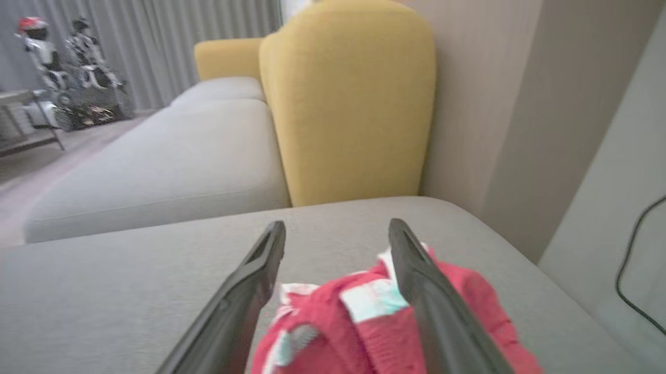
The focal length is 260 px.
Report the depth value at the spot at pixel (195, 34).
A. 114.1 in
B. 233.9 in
A
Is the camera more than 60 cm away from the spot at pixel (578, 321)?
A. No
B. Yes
A
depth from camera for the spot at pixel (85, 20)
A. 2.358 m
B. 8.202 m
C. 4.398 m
A
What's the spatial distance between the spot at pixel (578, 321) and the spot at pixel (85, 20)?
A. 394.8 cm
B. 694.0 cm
A
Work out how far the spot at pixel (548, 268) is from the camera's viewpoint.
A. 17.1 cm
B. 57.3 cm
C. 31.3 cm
B
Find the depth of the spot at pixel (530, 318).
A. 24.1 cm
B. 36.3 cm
A
